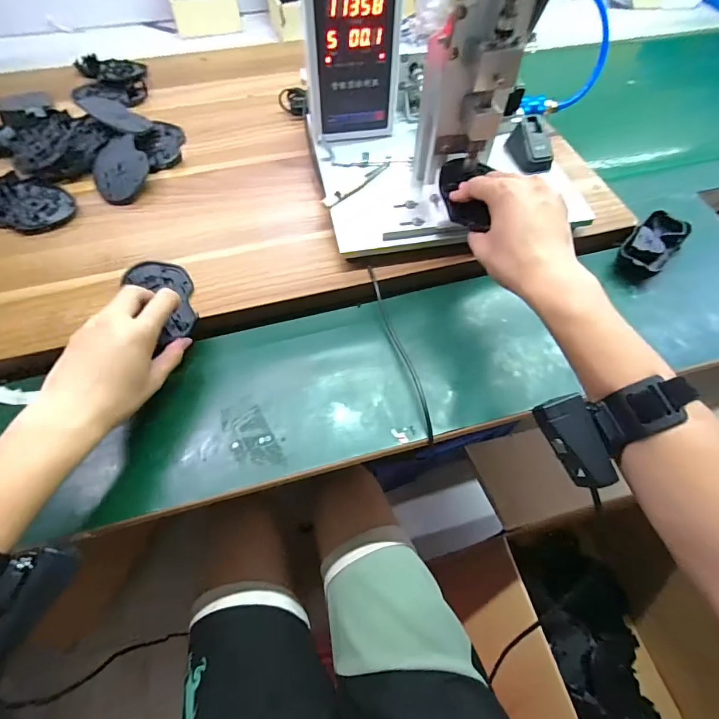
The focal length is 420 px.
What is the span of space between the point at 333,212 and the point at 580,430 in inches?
13.66

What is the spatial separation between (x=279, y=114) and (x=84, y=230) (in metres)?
0.335

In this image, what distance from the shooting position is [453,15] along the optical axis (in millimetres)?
347

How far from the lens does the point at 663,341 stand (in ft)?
1.564

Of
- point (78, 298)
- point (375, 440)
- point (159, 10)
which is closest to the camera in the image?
point (375, 440)

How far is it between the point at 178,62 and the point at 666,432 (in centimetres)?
87.7

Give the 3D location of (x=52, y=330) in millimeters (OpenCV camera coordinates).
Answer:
(-322, -30, 434)

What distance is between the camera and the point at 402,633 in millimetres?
429

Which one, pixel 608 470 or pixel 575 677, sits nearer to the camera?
pixel 608 470

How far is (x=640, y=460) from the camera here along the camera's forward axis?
300 mm

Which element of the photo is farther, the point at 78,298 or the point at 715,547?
the point at 78,298

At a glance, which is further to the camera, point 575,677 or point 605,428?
point 575,677

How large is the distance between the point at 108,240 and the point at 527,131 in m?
0.529

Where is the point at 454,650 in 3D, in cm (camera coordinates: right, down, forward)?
(10.0, 30.7, 43.1)

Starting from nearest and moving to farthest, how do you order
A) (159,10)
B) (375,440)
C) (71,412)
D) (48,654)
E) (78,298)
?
(71,412) < (375,440) < (78,298) < (48,654) < (159,10)

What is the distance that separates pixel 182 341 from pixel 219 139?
14.19 inches

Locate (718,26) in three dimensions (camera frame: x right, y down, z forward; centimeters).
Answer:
(74.1, -68.6, 87.8)

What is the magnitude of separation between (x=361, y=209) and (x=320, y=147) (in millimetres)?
127

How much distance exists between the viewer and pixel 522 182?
1.160 ft

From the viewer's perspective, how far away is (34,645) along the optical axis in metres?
0.775

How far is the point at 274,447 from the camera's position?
0.396 meters

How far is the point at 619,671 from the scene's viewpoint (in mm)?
893

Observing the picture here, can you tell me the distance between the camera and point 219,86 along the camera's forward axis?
2.260 ft
